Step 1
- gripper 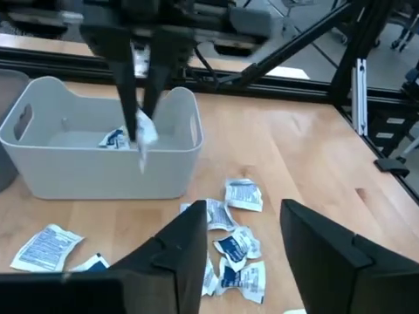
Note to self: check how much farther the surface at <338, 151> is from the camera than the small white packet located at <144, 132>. Looks like 27.2 centimeters.
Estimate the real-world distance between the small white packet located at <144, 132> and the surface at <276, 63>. Roughly 40.6 centimeters in a straight line.
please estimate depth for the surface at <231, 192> Its depth is about 34.9 centimeters.
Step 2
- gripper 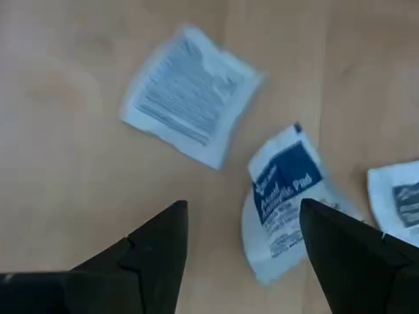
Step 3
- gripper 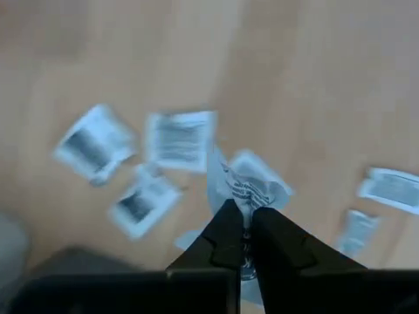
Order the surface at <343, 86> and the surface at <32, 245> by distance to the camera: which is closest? The surface at <343, 86> is the nearer one.
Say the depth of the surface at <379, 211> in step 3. Maybe 23.7 centimeters.
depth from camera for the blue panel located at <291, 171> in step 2 About 11.6 centimeters.
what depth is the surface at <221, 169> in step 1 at The camera is 39.2 centimeters from the surface at <221, 169> in step 1.
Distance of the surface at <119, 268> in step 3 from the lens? Close to 24.9 centimeters.
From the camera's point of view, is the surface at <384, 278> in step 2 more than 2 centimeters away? yes
